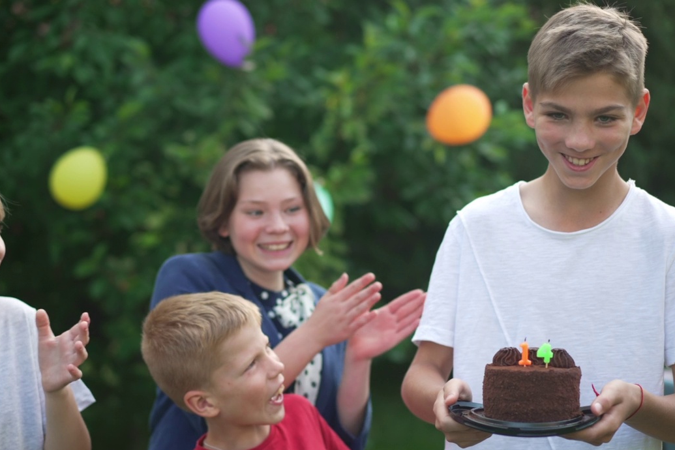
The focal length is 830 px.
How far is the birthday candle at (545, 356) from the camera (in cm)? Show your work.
Endpoints: (544, 342), (544, 367)
Actual size ≈ 6.0 cm
Apparent size = 367 − 342 = 25 px
Depth = focal length × actual size / apparent size = 830 × 6.0 / 25 = 199.2 cm
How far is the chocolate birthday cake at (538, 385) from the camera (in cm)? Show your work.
Endpoints: (482, 384), (580, 384)
Actual size ≈ 23.8 cm
Apparent size = 580 − 482 = 98 px
Depth = focal length × actual size / apparent size = 830 × 23.8 / 98 = 201.6 cm
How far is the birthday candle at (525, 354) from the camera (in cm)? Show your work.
Endpoints: (525, 338), (530, 365)
Actual size ≈ 6.8 cm
Apparent size = √((530 − 525)² + (365 − 338)²) = 27 px
Depth = focal length × actual size / apparent size = 830 × 6.8 / 27 = 209.0 cm
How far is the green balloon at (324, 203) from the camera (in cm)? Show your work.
Endpoints: (315, 181), (333, 220)
Actual size ≈ 23.3 cm
Apparent size = √((333 − 315)² + (220 − 181)²) = 43 px
Depth = focal length × actual size / apparent size = 830 × 23.3 / 43 = 449.7 cm
